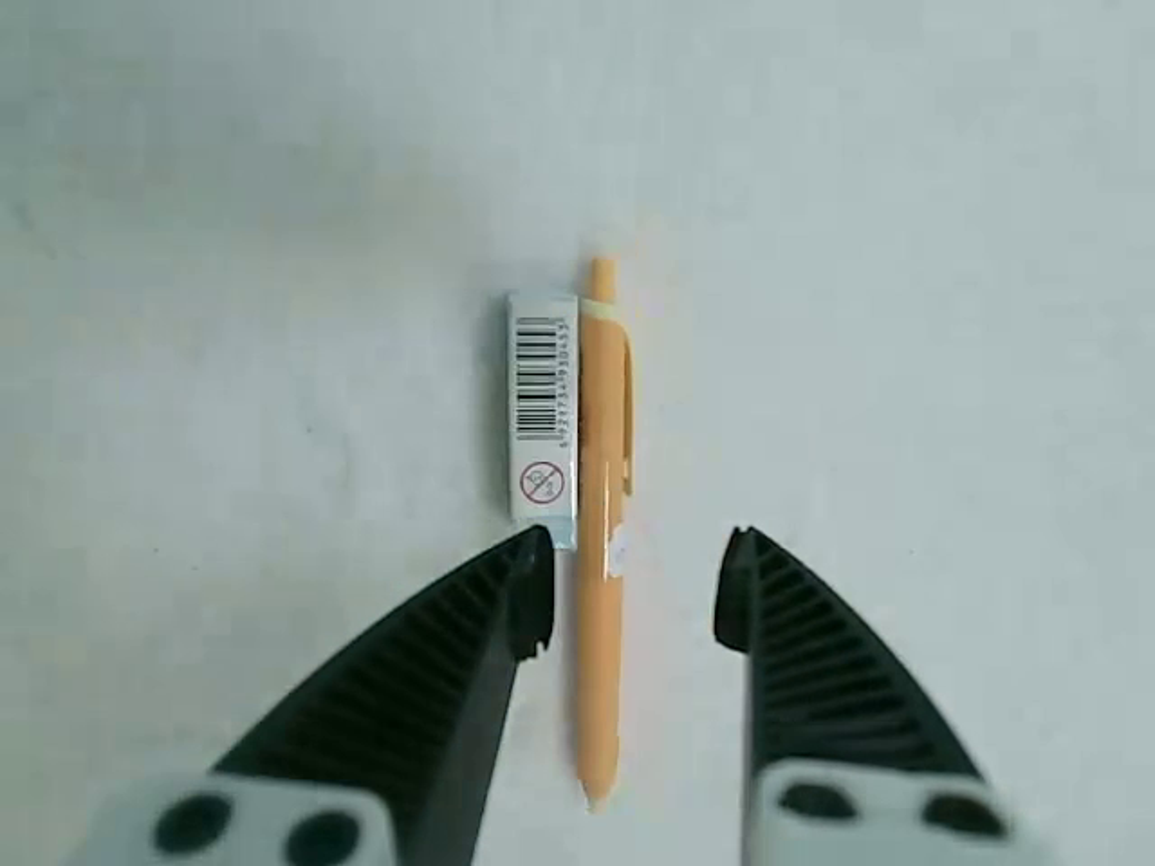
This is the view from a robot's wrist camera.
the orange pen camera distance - 0.20 m
